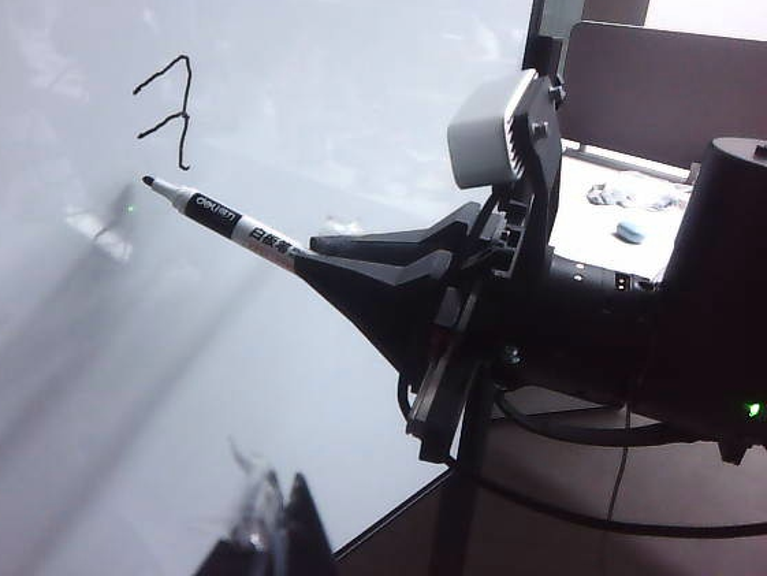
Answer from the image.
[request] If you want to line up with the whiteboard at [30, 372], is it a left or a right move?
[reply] left
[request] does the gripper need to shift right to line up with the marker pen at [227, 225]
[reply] no
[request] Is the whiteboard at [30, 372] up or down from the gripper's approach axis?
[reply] down
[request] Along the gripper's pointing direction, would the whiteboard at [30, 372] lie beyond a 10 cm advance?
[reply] yes
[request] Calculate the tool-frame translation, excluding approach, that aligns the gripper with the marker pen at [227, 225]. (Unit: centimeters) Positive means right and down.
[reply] (-4.9, 6.0)
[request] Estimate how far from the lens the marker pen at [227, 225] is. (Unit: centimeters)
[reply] 30.9
